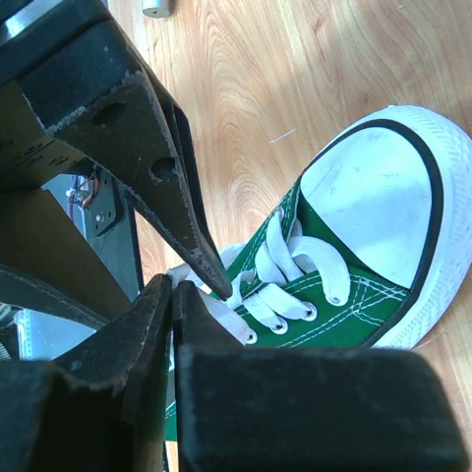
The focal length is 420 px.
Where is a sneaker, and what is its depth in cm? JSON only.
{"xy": [349, 267], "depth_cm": 17.8}
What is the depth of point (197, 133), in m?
0.35
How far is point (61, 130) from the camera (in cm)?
8.1
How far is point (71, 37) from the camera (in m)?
0.08
